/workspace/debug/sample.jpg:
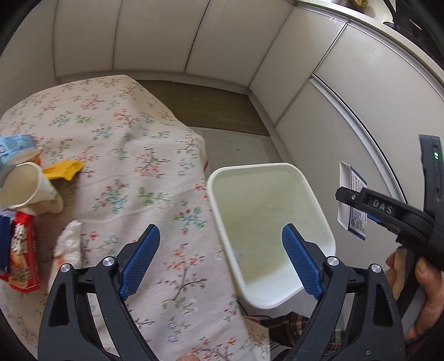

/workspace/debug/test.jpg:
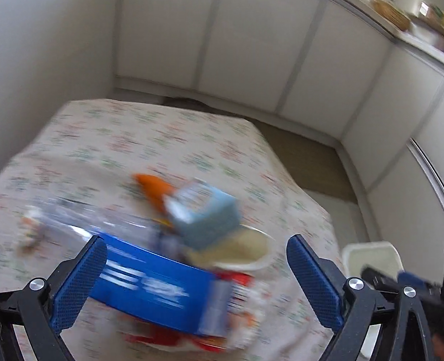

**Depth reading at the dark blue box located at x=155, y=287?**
149 mm.

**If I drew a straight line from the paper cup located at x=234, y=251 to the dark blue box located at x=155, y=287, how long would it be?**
91 mm.

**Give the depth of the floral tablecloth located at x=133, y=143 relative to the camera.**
361 mm.

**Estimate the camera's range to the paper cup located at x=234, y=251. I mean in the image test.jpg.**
214 mm.

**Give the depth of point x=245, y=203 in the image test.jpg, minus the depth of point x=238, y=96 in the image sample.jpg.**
-619 mm.

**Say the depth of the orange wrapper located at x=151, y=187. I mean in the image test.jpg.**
297 mm.

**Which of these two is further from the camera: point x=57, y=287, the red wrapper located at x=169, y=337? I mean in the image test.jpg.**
The red wrapper located at x=169, y=337.

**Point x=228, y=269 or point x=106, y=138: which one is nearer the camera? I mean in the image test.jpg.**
Point x=228, y=269.

